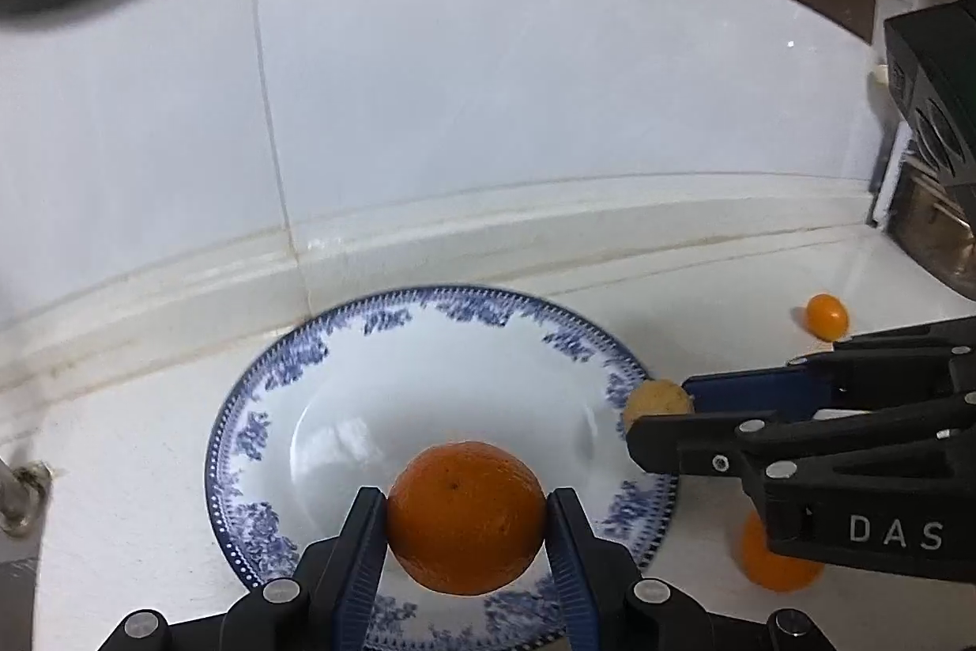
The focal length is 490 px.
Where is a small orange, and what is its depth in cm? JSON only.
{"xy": [464, 505], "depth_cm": 10.6}
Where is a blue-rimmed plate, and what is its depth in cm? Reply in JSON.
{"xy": [385, 376], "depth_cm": 25.7}
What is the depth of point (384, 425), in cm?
23.3
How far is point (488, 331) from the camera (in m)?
0.280
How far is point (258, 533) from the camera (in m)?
0.178
